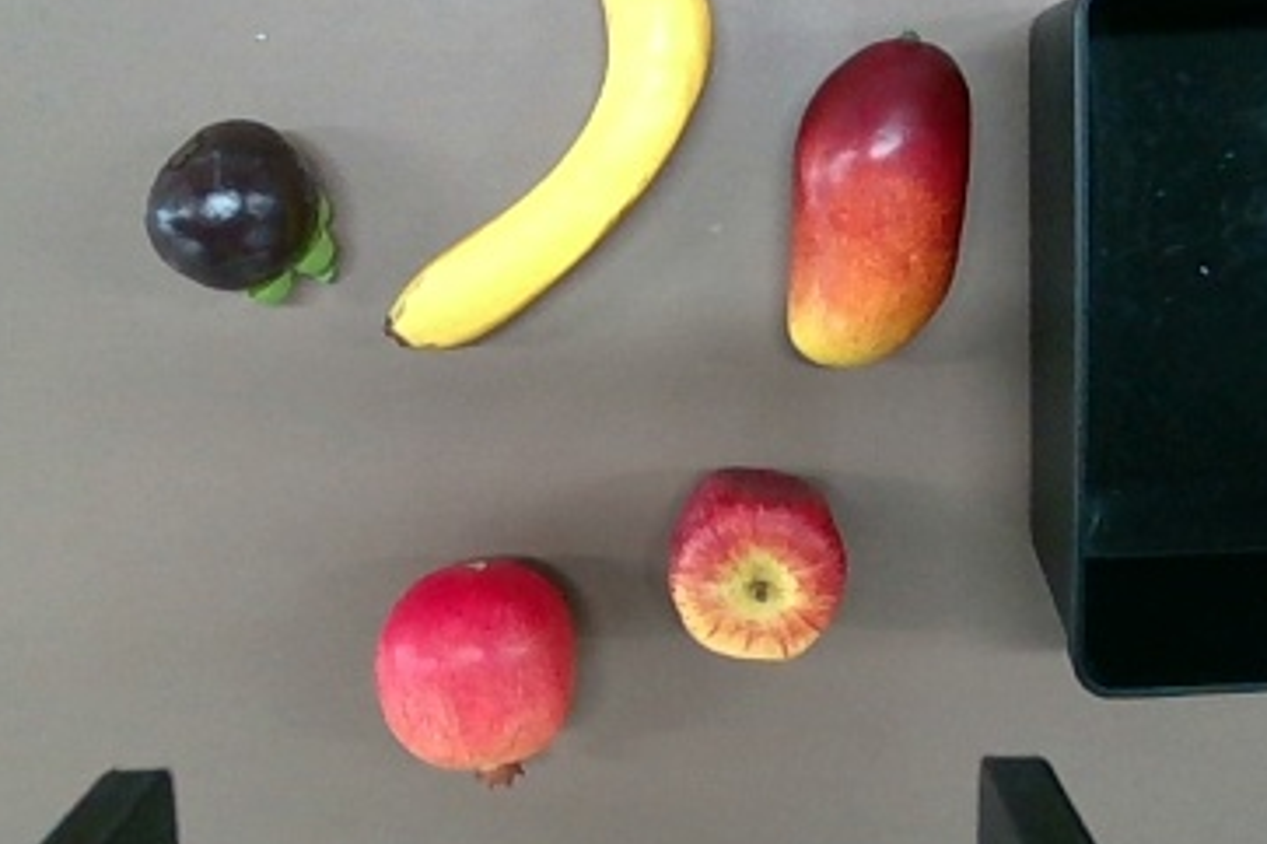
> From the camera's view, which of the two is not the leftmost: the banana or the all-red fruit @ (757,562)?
The all-red fruit
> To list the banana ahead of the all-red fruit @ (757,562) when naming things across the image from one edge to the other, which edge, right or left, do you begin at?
Left
